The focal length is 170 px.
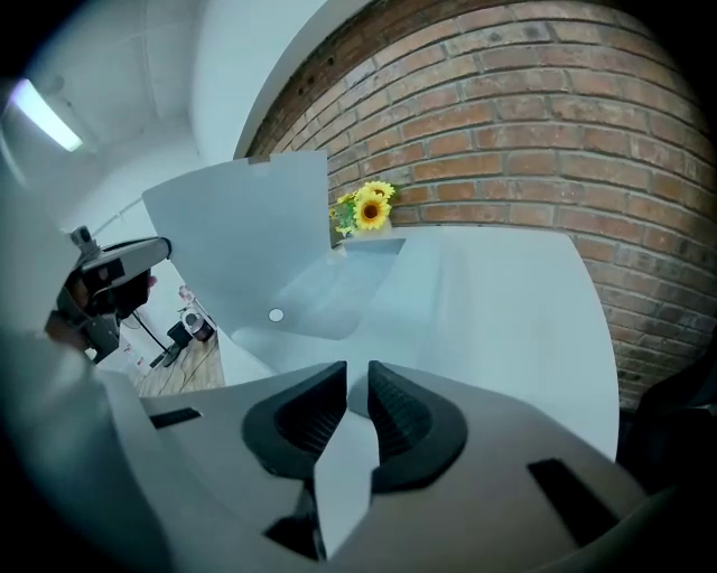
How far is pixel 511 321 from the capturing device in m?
0.155

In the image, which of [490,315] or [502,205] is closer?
[490,315]

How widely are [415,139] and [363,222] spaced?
26.6 centimetres

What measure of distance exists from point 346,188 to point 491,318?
2.055ft

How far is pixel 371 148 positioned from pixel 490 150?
1.094 ft

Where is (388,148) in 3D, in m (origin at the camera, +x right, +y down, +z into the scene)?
(0.089, -0.392, 0.407)

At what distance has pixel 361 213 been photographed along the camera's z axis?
0.409 metres

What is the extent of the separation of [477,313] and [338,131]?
663 mm

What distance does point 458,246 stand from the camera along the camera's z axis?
32.8cm

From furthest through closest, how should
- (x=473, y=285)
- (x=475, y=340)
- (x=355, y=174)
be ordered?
(x=355, y=174) → (x=473, y=285) → (x=475, y=340)

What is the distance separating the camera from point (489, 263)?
251mm

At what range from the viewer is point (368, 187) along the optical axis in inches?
16.93

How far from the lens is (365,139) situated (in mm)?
428

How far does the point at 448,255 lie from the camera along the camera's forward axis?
0.314 metres

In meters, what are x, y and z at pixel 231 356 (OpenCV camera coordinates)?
(-0.228, 0.133, 0.250)

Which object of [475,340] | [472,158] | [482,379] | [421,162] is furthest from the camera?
[421,162]

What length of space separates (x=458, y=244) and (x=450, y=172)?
0.626 feet

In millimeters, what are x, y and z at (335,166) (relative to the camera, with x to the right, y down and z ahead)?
(-83, -449, 566)

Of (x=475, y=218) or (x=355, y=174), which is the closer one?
(x=475, y=218)

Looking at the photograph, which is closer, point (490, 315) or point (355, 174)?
point (490, 315)

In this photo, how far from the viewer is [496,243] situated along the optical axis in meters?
0.290

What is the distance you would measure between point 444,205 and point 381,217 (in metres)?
0.180

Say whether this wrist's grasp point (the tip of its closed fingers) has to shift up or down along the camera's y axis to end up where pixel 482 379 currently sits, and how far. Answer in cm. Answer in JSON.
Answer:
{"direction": "down", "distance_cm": 3.8}

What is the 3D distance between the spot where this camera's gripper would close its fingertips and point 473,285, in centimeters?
22.5

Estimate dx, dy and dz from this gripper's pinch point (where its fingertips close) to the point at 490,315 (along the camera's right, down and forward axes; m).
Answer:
(0.172, -0.014, 0.069)

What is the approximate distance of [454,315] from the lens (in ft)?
0.654
